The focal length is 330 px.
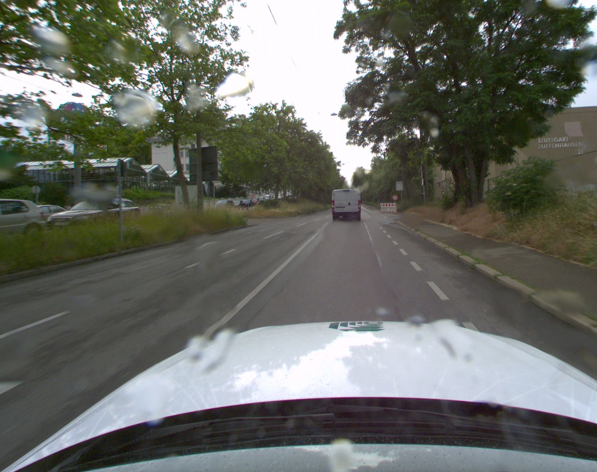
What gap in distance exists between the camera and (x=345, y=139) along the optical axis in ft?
60.8

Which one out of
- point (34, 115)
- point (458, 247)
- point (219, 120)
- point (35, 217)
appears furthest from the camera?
point (219, 120)

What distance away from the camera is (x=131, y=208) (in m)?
14.6

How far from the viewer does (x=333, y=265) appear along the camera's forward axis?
7.71 meters

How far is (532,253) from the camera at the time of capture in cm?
693

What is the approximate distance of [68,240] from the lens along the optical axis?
10.6 meters

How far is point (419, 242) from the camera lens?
10652 millimetres

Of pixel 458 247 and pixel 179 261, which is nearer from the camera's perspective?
pixel 458 247

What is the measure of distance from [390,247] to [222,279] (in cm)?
512

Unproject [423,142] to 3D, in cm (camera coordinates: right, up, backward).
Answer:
(833, 609, -2032)

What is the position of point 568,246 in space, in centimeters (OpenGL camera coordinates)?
(570, -26, -624)

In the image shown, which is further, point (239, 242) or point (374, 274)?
point (239, 242)

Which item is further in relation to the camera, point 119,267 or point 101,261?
point 101,261

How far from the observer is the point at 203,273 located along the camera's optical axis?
7.91 metres

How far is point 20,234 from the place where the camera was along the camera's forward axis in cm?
1048

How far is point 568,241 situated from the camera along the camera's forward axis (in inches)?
257

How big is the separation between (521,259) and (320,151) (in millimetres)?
34754

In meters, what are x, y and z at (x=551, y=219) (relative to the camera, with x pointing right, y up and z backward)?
(6.24, 0.35, -7.28)

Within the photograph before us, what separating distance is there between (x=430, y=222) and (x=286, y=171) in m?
23.6

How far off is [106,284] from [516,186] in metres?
10.4

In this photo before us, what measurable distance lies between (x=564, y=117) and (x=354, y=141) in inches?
1147

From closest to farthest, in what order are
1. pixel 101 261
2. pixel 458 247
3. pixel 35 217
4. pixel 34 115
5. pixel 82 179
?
pixel 458 247 → pixel 34 115 → pixel 101 261 → pixel 35 217 → pixel 82 179

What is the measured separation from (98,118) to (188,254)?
9.83m
